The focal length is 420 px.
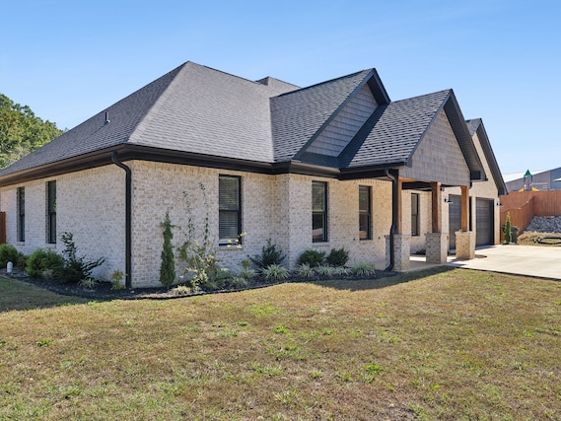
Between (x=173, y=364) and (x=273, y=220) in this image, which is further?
(x=273, y=220)

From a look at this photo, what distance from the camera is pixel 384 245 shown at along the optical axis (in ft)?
52.9

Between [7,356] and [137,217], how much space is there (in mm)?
5133

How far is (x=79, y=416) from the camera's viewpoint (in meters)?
3.76

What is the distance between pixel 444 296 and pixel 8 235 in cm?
1699

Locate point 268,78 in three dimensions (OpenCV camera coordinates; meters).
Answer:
(-0.56, -6.17, 19.56)

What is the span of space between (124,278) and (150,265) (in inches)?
27.0

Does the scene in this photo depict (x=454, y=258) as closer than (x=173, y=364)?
No

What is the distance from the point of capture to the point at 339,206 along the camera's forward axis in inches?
567

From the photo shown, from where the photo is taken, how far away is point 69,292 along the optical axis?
9.66m

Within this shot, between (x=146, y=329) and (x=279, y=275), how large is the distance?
5.53 meters

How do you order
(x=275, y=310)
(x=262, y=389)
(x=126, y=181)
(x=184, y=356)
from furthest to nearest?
1. (x=126, y=181)
2. (x=275, y=310)
3. (x=184, y=356)
4. (x=262, y=389)

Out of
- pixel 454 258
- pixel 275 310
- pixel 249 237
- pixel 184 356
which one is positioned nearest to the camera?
pixel 184 356

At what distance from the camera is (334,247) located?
14.2 m

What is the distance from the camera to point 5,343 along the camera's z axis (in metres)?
5.67

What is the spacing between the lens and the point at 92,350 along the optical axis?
543 centimetres

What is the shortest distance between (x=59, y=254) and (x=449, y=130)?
1384 cm

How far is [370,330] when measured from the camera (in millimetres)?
6514

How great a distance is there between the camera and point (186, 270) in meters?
10.8

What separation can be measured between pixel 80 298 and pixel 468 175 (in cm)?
1440

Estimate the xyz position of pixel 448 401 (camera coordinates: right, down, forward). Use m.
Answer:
(1.65, 1.88, 4.14)

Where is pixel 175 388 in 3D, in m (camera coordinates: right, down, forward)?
(-1.09, 1.86, 4.35)

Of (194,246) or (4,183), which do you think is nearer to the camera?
(194,246)
